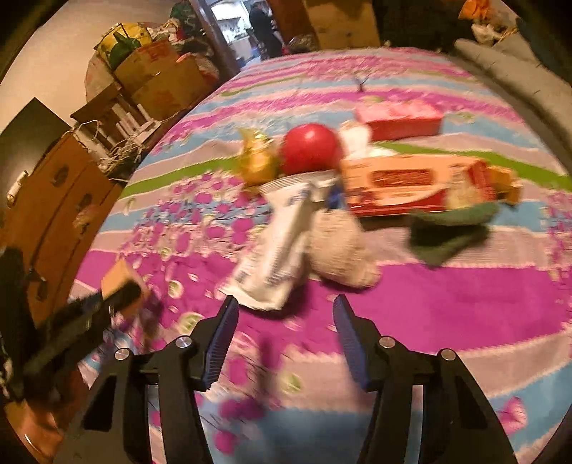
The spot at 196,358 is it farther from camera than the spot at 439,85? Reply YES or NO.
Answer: NO
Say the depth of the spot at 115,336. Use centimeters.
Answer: Around 19.1 cm
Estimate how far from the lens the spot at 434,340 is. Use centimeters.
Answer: Around 11.9 cm
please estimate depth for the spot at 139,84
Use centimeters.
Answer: Around 91.8 cm
